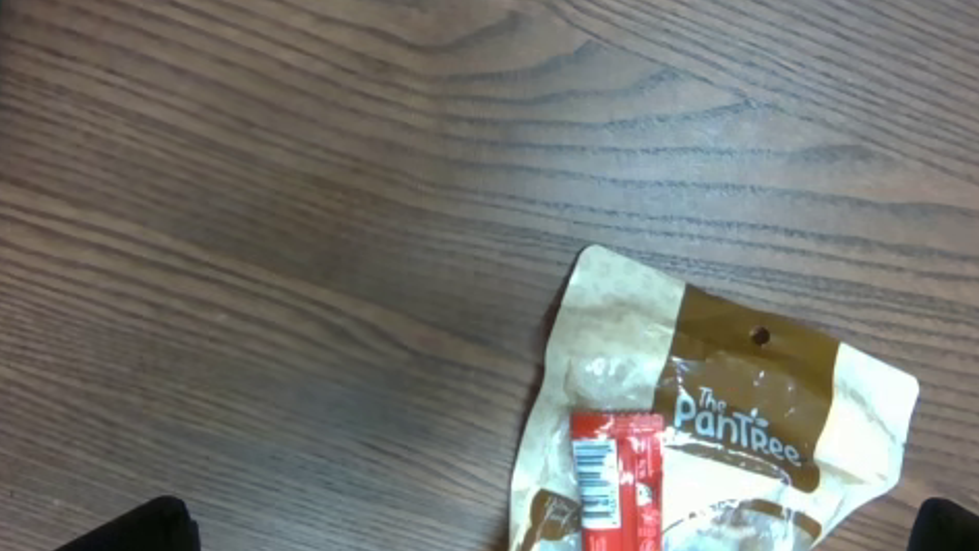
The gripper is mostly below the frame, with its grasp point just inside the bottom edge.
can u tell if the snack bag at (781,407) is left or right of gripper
right

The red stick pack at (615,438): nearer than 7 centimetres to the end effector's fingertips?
nope

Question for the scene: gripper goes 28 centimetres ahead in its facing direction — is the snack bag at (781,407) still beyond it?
nope

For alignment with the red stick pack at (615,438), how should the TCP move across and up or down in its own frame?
2.7 centimetres right and 8.0 centimetres down

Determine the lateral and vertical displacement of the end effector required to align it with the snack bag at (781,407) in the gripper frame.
9.2 centimetres right and 7.8 centimetres down

